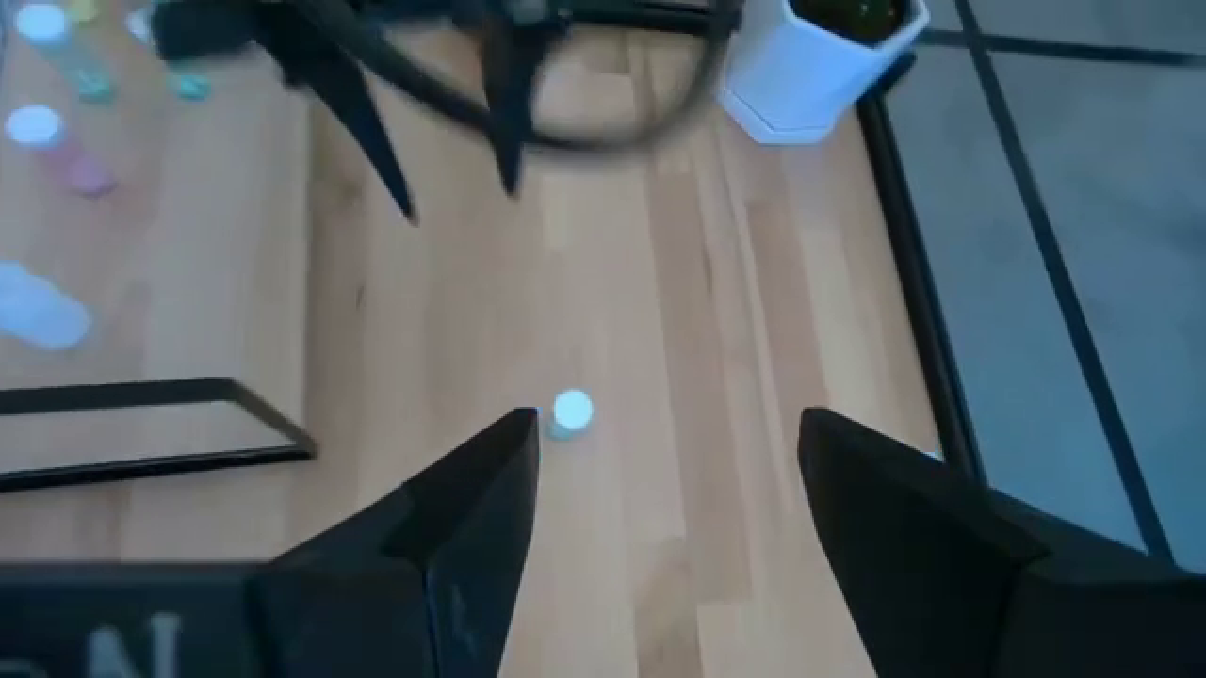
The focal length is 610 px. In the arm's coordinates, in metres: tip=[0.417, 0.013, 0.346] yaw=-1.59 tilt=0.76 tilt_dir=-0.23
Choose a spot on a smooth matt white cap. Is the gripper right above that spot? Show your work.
Smooth matt white cap: at (34, 123)
Spot straight below the gripper: (519, 539)
Gap right in the picture ≈ -0.302 m
Gap up in the picture ≈ 0.217 m
Picture right, in the arm's axes = (cos(yaw), sin(yaw)) = (cos(-1.59), sin(-1.59)) = (-0.019, -1.000)
Picture up, in the arm's axes = (-sin(yaw), cos(yaw)) = (1.000, -0.019)
Move = gap right · picture right + gap up · picture up = -0.302 · (-0.019, -1.000) + 0.217 · (1.000, -0.019) = (0.223, 0.298) m
New position = tip + move = (0.417, 0.013) + (0.223, 0.298) = (0.640, 0.311) m
Distance to move = √(0.223² + 0.298²) = 0.372 m
Lined up (within 0.02 m)? 0.372 ≥ 0.02, so no
